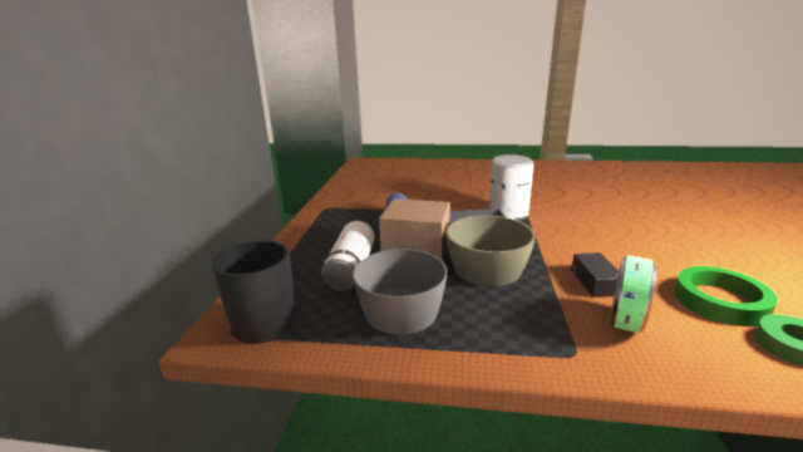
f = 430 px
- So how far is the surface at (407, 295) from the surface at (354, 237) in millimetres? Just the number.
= 124
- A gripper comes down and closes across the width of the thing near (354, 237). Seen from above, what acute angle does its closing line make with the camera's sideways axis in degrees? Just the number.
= 7
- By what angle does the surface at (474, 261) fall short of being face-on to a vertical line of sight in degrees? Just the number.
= 80
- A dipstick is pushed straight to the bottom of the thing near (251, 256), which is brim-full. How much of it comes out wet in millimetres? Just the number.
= 88
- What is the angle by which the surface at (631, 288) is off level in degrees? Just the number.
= 52
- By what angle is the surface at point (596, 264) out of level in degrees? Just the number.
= 0
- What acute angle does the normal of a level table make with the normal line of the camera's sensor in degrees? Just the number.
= 66
